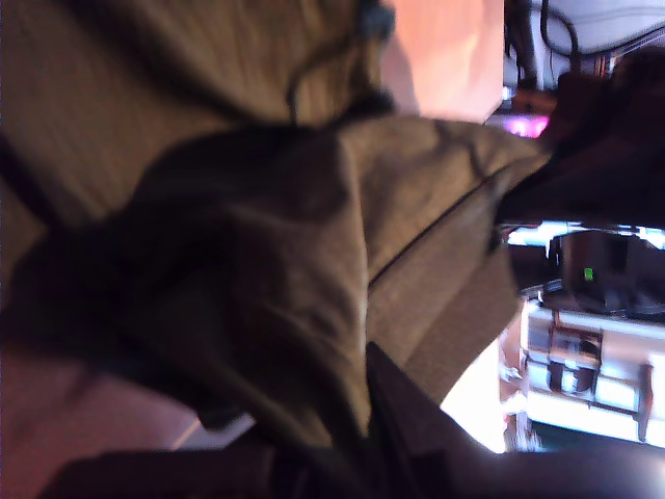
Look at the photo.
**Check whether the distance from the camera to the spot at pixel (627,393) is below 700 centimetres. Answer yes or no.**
Yes

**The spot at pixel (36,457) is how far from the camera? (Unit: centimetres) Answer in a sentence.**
Seen from the camera, the spot at pixel (36,457) lies at a depth of 13.1 centimetres.

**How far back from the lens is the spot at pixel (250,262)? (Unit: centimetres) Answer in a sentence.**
In this image, the depth of the spot at pixel (250,262) is roughly 10.9 centimetres.

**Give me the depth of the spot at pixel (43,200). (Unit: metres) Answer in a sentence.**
The range from the camera to the spot at pixel (43,200) is 0.122 metres.

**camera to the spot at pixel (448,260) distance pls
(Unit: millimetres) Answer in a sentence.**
Along the camera's viewing axis, the spot at pixel (448,260) is 163 millimetres out.

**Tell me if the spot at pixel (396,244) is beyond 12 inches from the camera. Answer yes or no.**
No

